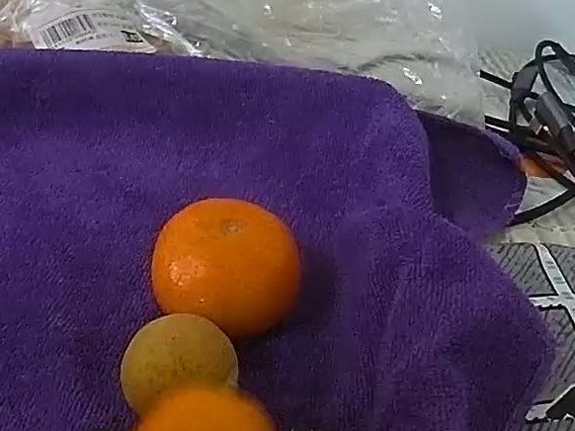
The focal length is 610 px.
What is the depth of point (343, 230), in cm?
18.3
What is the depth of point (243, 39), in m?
0.240
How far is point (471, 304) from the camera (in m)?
0.127
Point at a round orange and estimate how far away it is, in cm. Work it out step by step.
Location: (227, 259)
Endpoints: (157, 238), (298, 291)
Size in pixels = √((298 − 157)² + (291 − 238)²) = 151 px
Real size ≈ 3.9 cm
Distance = focal length × real size ÷ size in pixels = 610 × 3.9 ÷ 151 = 15.8 cm
